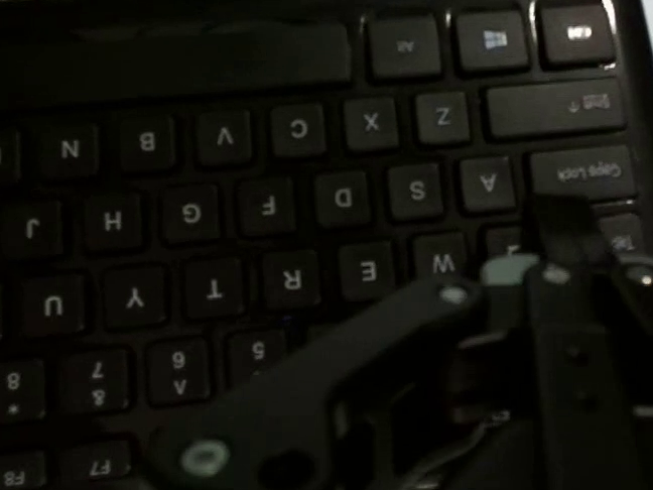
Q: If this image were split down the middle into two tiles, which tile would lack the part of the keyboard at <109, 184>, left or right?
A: right
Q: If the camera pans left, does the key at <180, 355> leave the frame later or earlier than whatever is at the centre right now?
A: later
